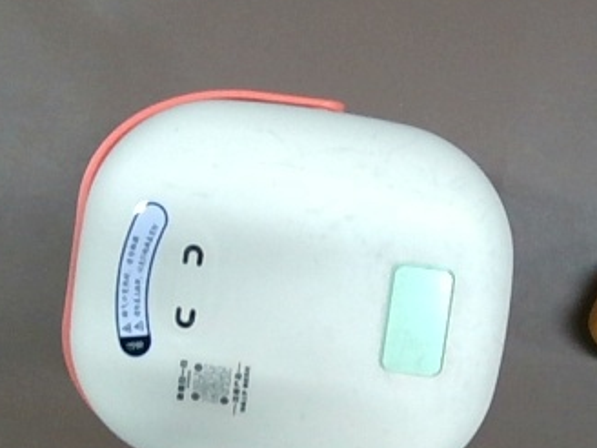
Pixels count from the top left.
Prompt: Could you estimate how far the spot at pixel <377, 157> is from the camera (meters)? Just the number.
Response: 0.291

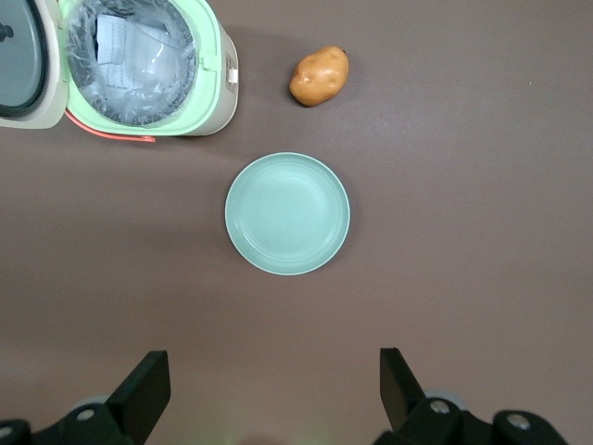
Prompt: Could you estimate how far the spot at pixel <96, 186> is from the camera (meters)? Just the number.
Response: 0.590

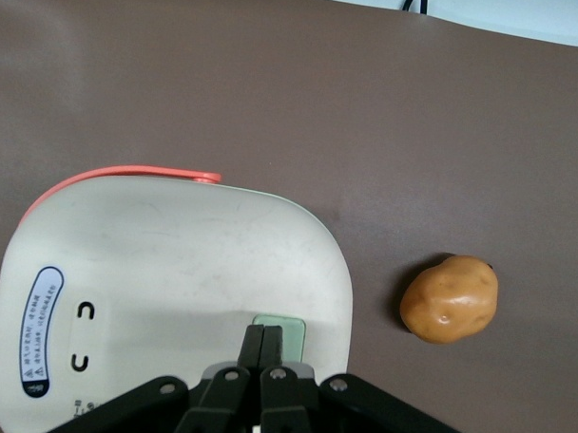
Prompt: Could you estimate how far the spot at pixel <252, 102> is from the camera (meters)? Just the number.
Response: 0.367

